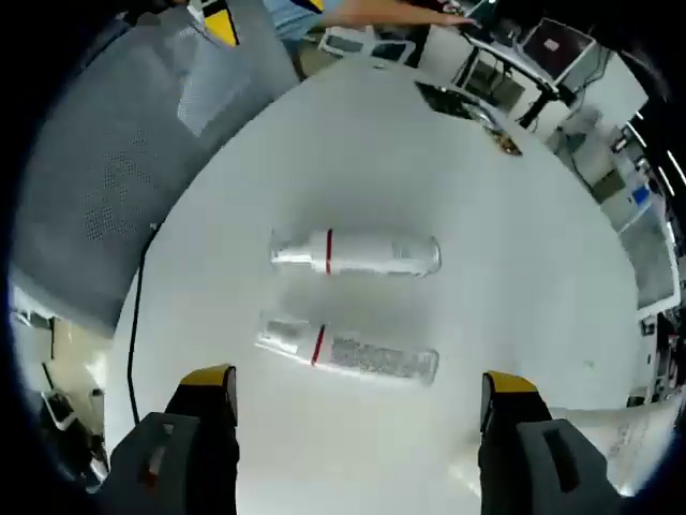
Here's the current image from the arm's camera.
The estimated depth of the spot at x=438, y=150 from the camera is 23 centimetres.
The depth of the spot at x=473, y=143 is 25 centimetres.
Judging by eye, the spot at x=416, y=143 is 23 centimetres from the camera.
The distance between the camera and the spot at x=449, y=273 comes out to 18 centimetres.
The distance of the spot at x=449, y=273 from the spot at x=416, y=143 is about 16 centimetres.
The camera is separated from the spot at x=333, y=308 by 16 centimetres.
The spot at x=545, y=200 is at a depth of 25 centimetres.
